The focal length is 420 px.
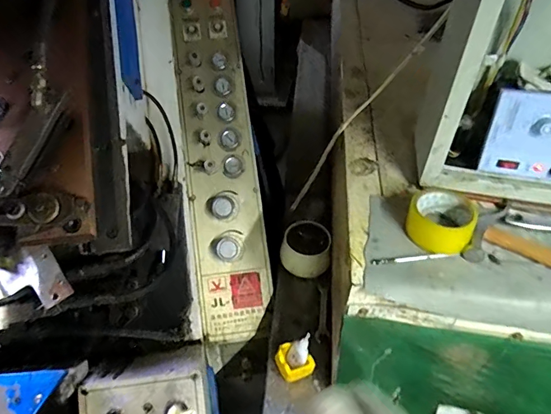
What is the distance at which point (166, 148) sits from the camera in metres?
0.992

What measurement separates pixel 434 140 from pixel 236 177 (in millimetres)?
497

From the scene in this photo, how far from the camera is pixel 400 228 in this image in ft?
2.304

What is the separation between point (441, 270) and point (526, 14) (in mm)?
398

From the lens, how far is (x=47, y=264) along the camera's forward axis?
1.923 ft

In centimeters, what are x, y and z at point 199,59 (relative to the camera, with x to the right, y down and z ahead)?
(-19.6, -37.7, 104.6)

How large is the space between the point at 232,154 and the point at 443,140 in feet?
1.709

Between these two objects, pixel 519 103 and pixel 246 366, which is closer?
pixel 519 103

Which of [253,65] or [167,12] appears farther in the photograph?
[253,65]

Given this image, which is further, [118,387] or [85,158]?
[118,387]

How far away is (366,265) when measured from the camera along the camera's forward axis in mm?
652

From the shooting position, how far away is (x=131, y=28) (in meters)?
0.779

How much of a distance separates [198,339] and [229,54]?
70.5 cm

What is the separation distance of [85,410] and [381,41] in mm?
1187

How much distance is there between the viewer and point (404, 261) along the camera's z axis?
2.167 ft

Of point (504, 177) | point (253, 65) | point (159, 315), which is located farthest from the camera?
point (253, 65)

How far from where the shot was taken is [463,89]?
24.64 inches

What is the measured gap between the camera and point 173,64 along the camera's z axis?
103.8 cm

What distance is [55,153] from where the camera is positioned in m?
0.538

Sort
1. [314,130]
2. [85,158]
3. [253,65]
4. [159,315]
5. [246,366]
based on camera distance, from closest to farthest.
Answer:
[85,158] → [159,315] → [246,366] → [314,130] → [253,65]

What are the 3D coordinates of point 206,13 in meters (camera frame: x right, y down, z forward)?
(-0.186, -0.518, 1.084)

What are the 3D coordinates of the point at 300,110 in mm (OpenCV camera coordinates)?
(90, -362, 1573)

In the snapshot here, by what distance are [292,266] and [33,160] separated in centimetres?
64.8
